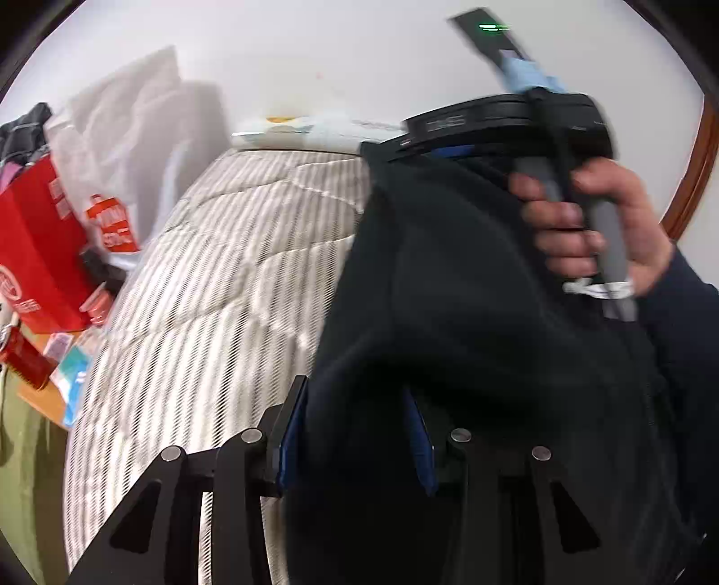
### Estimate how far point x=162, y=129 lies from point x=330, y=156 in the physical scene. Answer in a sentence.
The distance from point x=330, y=156 to point x=162, y=129 is 215 mm.

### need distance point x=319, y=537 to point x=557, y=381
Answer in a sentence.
The Euclidean distance from point x=319, y=537 to point x=557, y=381 measures 145 mm.

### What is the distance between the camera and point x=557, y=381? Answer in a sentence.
The picture puts point x=557, y=381 at a depth of 121 mm.

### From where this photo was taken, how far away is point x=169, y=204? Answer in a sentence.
In this image, the depth of point x=169, y=204 is roughly 273 mm.

